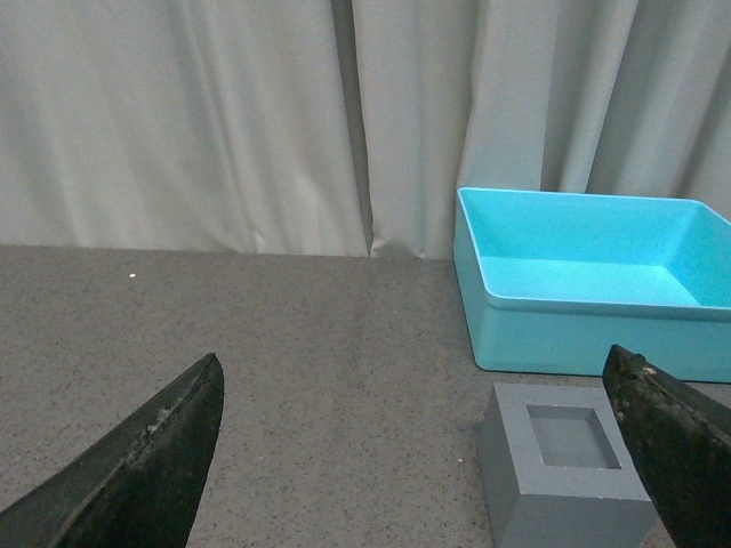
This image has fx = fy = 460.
Could you estimate how far pixel 446,452 is from the camera? 15.3 inches
Depth check: is pixel 672,343 in front of pixel 254,191 from the camera's point of view? True or false? True
Estimate the extra distance from the camera to pixel 410,491 compared with pixel 553,489. 3.1 inches
How far is pixel 410,491 located from pixel 254,191? 16.2 inches
I want to know how far pixel 240,67 is from the camera. 20.2 inches
From the camera, how far is pixel 714,280? 21.9 inches
